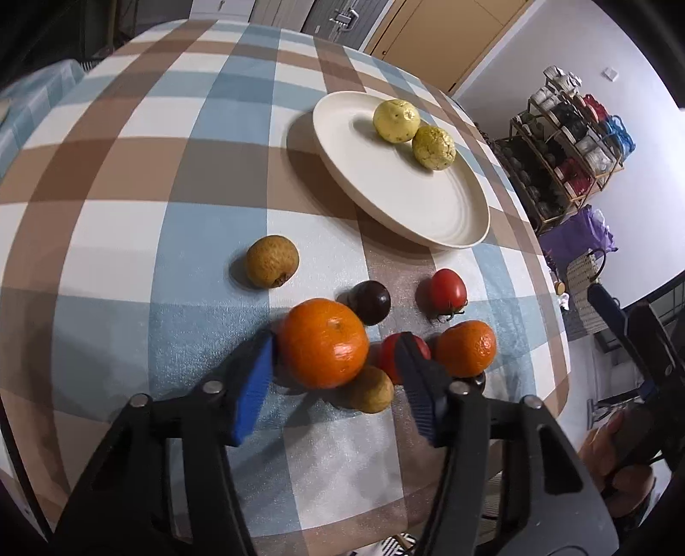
What's the z-distance of pixel x=126, y=206 from the camera (centimetres)? Use a full sentence.
The photo places pixel x=126, y=206 at a depth of 12.2 centimetres.
How far away does the orange @ x=323, y=342 sit from the point where this was shot (centimetres)? Use a full sentence.
The orange @ x=323, y=342 sits 10.2 centimetres from the camera.
Quick one: depth of pixel x=463, y=370 (centimetres)? Use a full sentence.
The z-distance from the camera to pixel x=463, y=370 is 13.9 centimetres.
How far does the camera sit from the bench @ x=129, y=205 (centimetres)? Use a full sentence.
The scene depth at the bench @ x=129, y=205 is 12.3 centimetres.
How far apart are the bench @ x=129, y=205 and the orange @ x=323, y=342 in real space, point to point (centimetres)? Use a full sentence.
The estimated distance from the orange @ x=323, y=342 to the bench @ x=129, y=205 is 14.2 centimetres.
which one is more distant pixel x=292, y=61 or pixel x=234, y=244
Use a full sentence.
Ranking pixel x=292, y=61 and pixel x=234, y=244 by depth, the farther comes out as pixel x=292, y=61.
